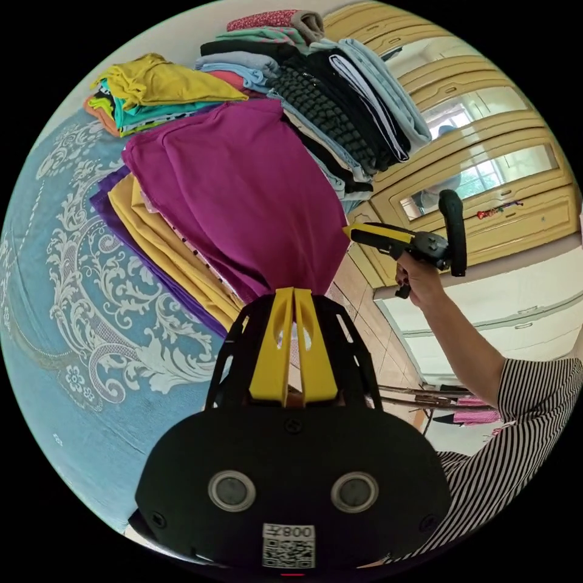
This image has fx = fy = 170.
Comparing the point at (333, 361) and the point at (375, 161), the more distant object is the point at (375, 161).
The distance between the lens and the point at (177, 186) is 17.0 centimetres.
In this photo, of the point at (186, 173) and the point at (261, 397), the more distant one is the point at (186, 173).
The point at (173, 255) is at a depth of 20.9 centimetres.
